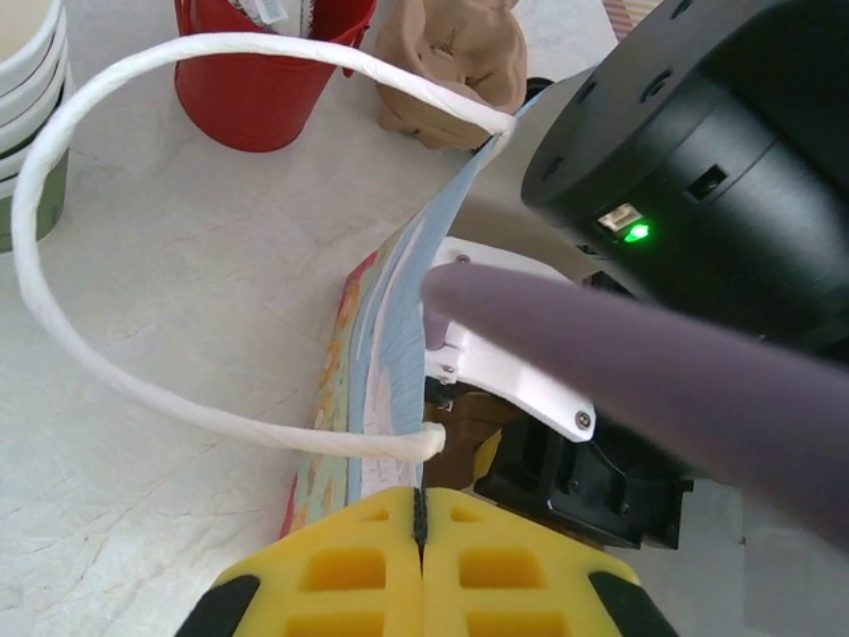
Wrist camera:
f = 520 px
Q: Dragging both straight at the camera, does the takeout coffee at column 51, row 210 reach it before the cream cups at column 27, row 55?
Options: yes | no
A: no
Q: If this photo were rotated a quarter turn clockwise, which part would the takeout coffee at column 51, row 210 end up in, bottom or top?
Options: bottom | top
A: top
